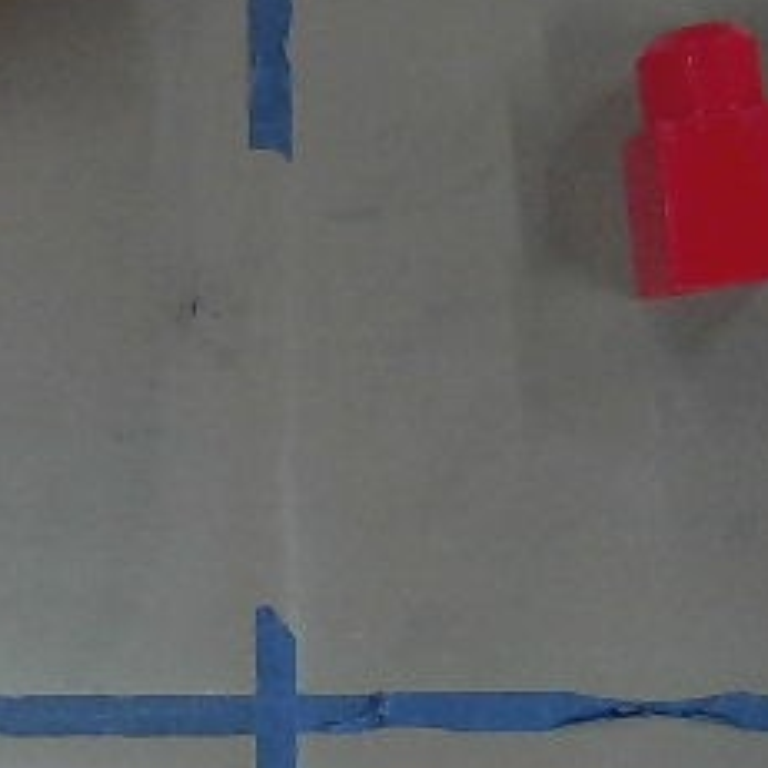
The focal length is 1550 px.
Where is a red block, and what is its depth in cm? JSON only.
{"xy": [716, 164], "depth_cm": 32.9}
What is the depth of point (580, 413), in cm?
36.8
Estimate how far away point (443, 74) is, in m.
0.359
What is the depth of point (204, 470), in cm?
37.1
